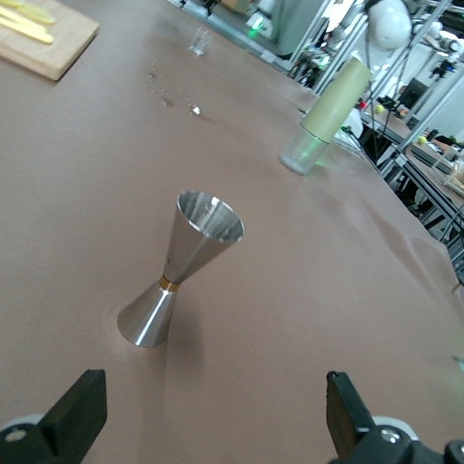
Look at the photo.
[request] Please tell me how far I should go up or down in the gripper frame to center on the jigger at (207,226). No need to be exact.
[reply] 61 mm up
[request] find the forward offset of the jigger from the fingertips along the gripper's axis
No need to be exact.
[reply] 93 mm
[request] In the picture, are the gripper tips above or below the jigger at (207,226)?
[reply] Below
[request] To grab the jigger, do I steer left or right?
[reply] Left
